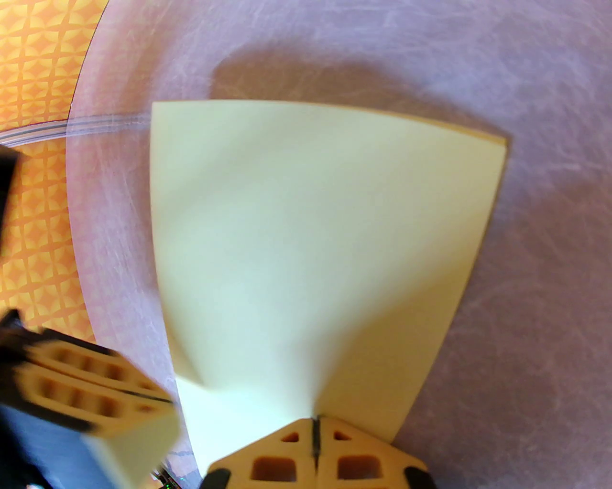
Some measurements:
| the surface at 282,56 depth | 2.7 inches. |
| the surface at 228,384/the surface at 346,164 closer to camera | The surface at 346,164. |
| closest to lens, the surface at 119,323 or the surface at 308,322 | The surface at 308,322. |
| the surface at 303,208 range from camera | 2.8 inches. |
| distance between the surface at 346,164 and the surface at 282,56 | 1.4 inches. |
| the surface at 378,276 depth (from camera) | 2.5 inches. |
